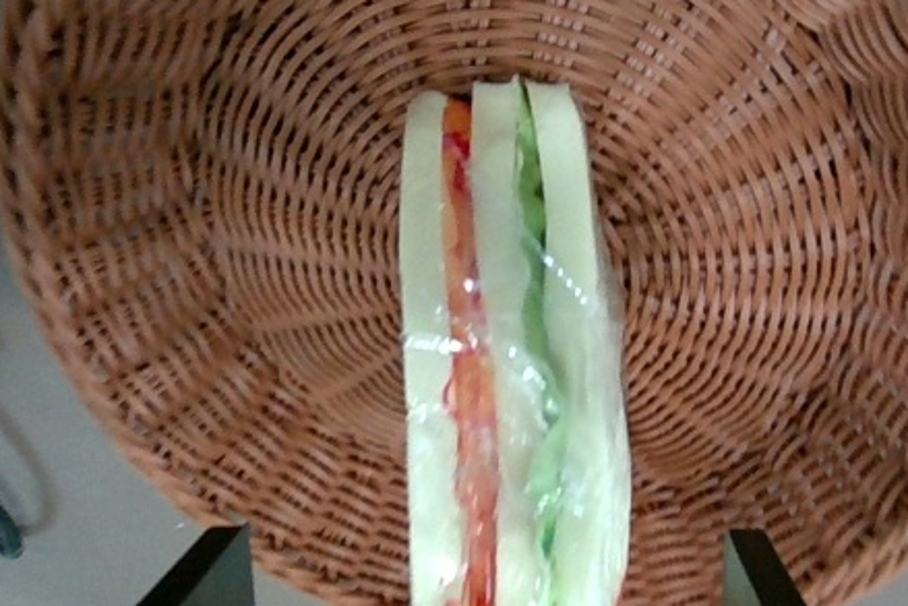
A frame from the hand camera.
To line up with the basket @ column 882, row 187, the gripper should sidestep right.
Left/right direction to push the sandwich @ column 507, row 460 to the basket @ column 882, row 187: right.
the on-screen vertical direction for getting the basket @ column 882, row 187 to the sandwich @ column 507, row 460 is down
